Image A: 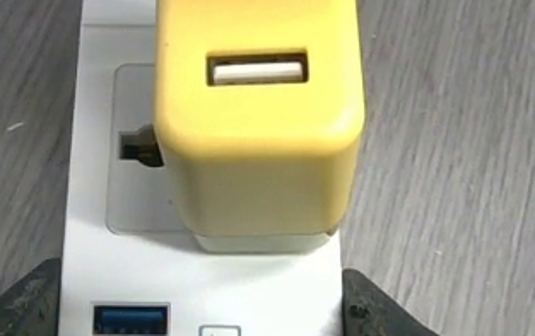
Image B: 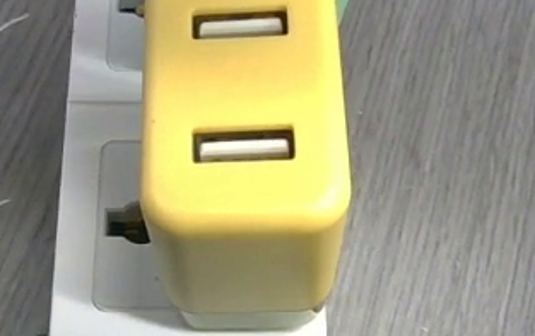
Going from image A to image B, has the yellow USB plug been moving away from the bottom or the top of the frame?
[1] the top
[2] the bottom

[1]

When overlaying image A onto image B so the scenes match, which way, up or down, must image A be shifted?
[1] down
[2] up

[1]

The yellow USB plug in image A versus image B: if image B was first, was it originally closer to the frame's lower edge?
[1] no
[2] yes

[2]

